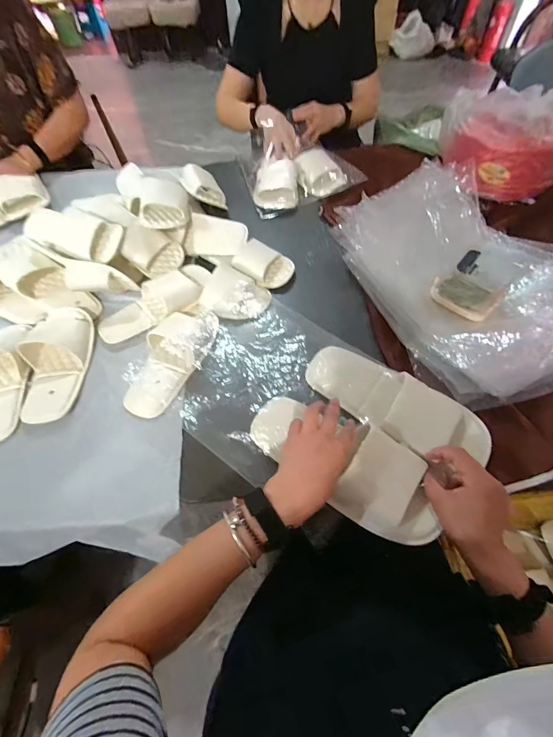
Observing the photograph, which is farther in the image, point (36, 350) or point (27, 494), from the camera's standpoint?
point (36, 350)

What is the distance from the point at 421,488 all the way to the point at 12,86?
140.6 centimetres

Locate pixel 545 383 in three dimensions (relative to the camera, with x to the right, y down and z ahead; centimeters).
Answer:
(41.5, 2.3, 52.2)

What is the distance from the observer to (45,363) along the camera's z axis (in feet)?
2.00

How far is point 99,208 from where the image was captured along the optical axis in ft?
2.46

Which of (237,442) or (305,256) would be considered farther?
(305,256)

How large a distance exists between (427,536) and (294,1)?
1.43 metres

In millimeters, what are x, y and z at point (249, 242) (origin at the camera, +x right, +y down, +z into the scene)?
(-58, -273, 731)

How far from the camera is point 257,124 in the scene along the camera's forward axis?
1.04 metres

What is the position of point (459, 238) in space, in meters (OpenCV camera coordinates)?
(0.379, -0.269, 0.700)

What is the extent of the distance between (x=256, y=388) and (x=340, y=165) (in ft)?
2.44

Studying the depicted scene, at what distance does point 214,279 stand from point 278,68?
3.284 ft

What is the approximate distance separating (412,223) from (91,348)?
2.156 feet

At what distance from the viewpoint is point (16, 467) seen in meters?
0.50

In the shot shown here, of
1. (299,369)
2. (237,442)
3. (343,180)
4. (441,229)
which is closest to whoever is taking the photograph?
(237,442)

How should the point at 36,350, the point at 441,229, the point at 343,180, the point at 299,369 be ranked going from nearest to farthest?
the point at 299,369 → the point at 36,350 → the point at 441,229 → the point at 343,180

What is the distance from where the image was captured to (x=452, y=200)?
26.86 inches

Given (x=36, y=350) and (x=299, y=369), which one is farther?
(x=36, y=350)

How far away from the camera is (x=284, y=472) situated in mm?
379

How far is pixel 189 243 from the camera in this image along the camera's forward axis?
0.76 m

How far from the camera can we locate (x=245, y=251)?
73.2 cm

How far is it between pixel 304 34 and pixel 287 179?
2.047 feet

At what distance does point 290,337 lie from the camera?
0.57m
